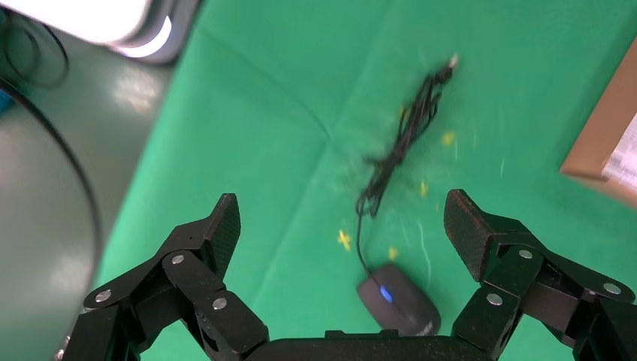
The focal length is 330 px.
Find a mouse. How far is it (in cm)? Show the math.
Position in the image: (398, 300)
Edge pixels: (379, 326), (419, 288)
Span in pixels = √((419 − 379)² + (326 − 288)²) = 55 px
Actual span ≈ 5.9 cm
Distance from the camera = focal length × actual span ÷ span in pixels = 330 × 5.9 ÷ 55 = 35.4 cm
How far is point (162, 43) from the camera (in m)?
0.289
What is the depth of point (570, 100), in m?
0.342
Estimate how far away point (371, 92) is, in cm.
31.8
